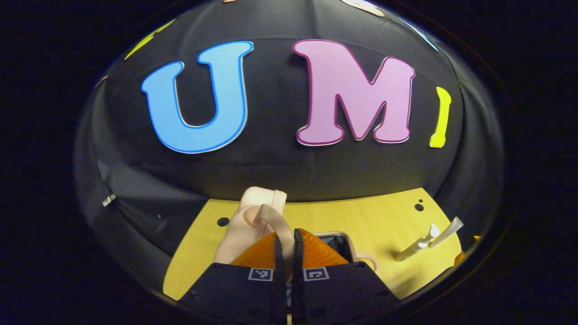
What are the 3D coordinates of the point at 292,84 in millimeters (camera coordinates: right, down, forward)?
(10, -212, 291)

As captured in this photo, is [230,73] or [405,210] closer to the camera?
[230,73]

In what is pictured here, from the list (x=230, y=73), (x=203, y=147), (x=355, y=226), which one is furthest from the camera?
(x=355, y=226)

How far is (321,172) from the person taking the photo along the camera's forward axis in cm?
46.3

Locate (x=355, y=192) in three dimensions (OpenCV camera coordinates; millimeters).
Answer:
(270, 130, 530)

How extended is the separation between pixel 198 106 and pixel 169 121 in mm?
97

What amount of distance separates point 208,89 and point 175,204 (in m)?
0.59

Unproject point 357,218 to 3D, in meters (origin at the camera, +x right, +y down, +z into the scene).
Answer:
(0.268, 0.238, 0.478)

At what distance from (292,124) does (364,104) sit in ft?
0.66

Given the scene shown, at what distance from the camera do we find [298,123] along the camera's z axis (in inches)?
13.69

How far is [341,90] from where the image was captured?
0.29m

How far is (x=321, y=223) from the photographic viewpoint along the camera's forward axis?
1.580ft

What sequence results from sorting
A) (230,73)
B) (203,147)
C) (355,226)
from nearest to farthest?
(230,73) → (203,147) → (355,226)

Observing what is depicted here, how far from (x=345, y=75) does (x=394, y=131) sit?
0.24m

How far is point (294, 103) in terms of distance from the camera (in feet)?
1.04

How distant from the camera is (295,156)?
415mm

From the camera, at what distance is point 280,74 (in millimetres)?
274

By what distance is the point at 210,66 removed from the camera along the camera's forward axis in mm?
221

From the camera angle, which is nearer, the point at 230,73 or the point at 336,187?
the point at 230,73

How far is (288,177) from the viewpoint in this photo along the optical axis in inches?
18.58

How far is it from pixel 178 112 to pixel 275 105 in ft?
0.82

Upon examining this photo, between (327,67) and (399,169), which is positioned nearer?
(327,67)

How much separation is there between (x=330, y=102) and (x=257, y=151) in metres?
0.24
